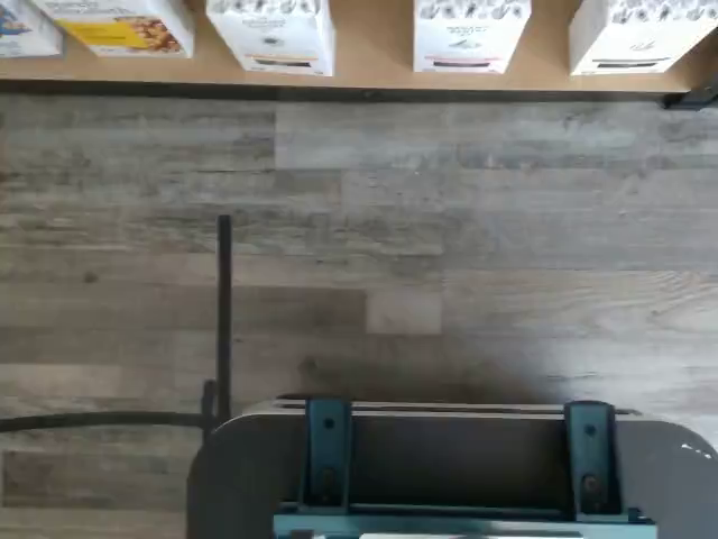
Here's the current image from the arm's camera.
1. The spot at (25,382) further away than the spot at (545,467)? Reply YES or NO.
YES
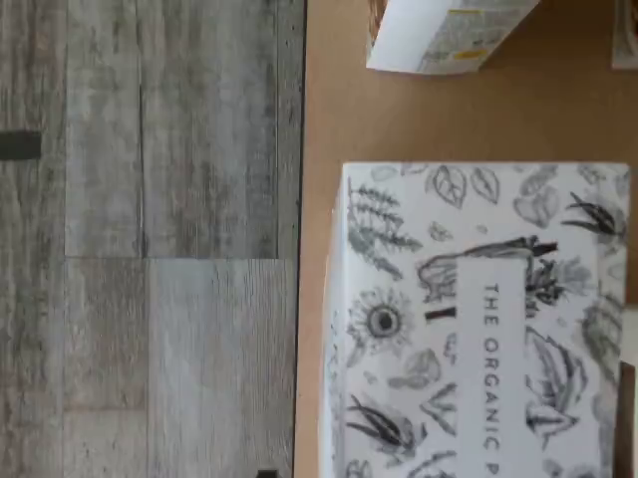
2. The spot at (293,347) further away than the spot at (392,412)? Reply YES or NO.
YES
